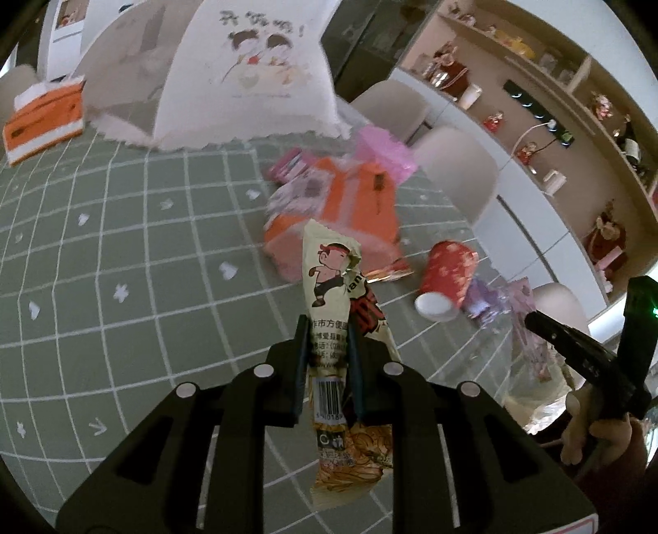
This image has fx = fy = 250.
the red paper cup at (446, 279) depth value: 25.0 cm
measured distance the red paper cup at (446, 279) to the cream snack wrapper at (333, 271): 17.8 cm
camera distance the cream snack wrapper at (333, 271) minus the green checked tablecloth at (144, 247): -5.8 cm
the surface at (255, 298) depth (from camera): 20.7 cm
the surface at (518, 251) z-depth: 91.3 cm
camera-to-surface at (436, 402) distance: 6.3 cm
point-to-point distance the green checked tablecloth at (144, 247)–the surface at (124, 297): 5.1 cm
